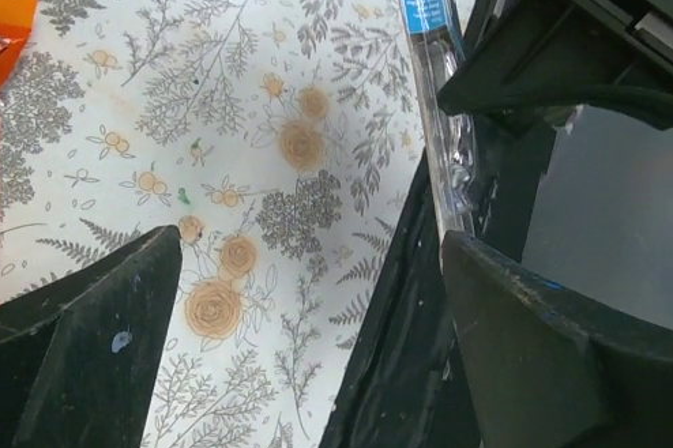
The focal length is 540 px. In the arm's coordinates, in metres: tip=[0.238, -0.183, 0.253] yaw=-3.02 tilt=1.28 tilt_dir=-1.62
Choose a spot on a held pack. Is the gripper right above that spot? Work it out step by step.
Held pack: pixel (425, 7)
Spot straight below the gripper: (136, 315)
Error right in the image ≈ 0.086 m
Error up in the image ≈ 0.138 m
Image right, in the arm's axes = (cos(yaw), sin(yaw)) = (cos(-3.02), sin(-3.02)) = (-0.993, -0.121)
Image up, in the arm's axes = (-sin(yaw), cos(yaw)) = (0.121, -0.993)
Move = error right × image right + error up × image up = 0.086 × (-0.993, -0.121) + 0.138 × (0.121, -0.993) = (-0.069, -0.147) m
Goal = tip + move = (0.238, -0.183) + (-0.069, -0.147) = (0.169, -0.330) m
Distance to move = √((-0.069)² + (-0.147)²) = 0.162 m
Lined up (within 0.02 m)? 0.162 ≥ 0.02, so no
